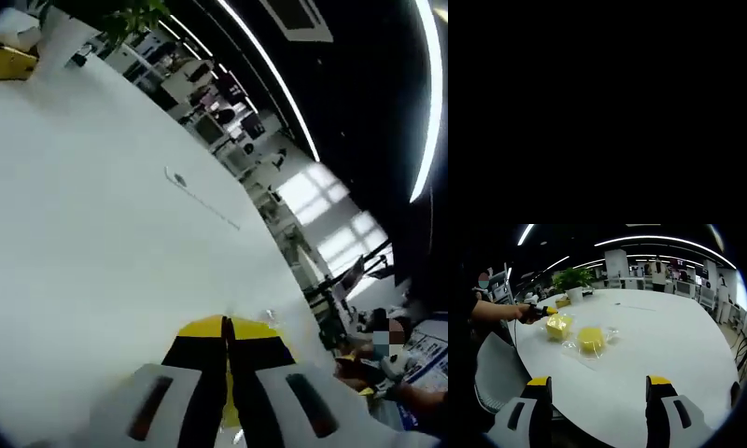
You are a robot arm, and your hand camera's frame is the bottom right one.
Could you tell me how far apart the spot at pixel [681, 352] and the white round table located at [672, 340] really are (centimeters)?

5.6 centimeters.

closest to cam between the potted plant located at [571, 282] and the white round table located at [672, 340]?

The white round table.

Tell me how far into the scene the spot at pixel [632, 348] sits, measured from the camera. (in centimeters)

26.6 centimeters.

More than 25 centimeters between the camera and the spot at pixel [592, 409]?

No.

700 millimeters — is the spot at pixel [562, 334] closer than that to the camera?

Yes.

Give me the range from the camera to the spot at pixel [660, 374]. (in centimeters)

18.0 centimeters.

